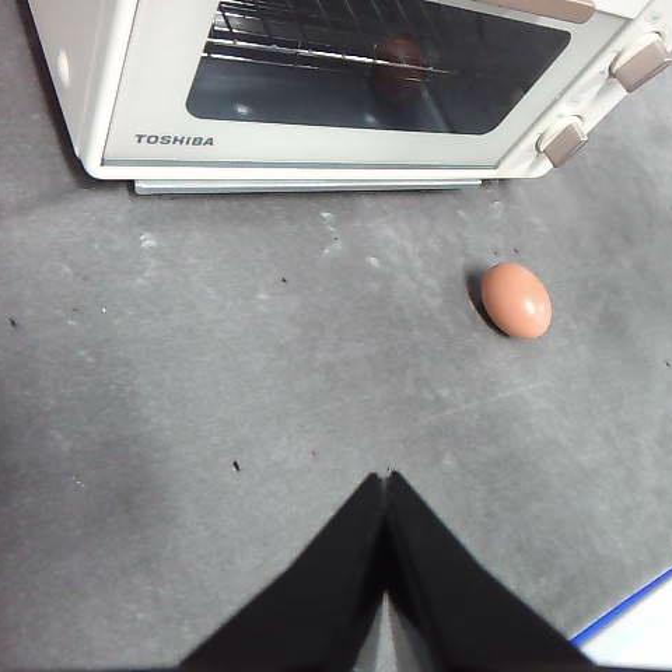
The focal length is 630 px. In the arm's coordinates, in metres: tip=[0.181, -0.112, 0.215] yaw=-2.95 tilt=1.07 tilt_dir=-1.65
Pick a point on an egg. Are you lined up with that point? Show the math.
Egg: at (515, 297)
Going straight down, the gripper lands at: (180, 668)
Gap right in the picture: about 0.182 m
Gap up in the picture: about 0.243 m
Picture right, in the arm's axes = (cos(yaw), sin(yaw)) = (cos(-2.95), sin(-2.95)) = (-0.982, -0.190)
Picture up, in the arm's axes = (-sin(yaw), cos(yaw)) = (0.190, -0.982)
Move = gap right * picture right + gap up * picture up = 0.182 * (-0.982, -0.190) + 0.243 * (0.190, -0.982) = (-0.133, -0.273) m
New position = tip + move = (0.181, -0.112) + (-0.133, -0.273) = (0.048, -0.385) m
Distance to move = sqrt((-0.133)^2 + (-0.273)^2) = 0.304 m
Lined up (within 0.02 m)? 0.304 >= 0.02, so no
